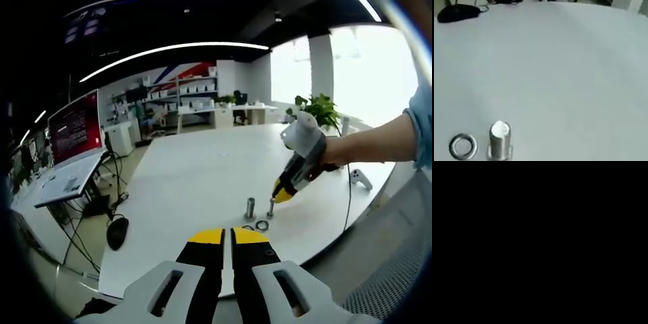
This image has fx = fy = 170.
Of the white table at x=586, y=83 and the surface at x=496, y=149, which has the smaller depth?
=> surface at x=496, y=149
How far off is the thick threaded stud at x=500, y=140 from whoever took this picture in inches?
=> 5.4
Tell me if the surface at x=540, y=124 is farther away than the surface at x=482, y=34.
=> No
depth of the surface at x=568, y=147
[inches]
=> 8.3
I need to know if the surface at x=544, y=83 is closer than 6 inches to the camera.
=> No
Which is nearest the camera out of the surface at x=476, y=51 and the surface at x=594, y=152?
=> surface at x=594, y=152
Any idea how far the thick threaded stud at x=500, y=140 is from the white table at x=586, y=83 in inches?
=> 8.1
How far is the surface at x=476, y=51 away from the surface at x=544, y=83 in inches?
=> 5.5
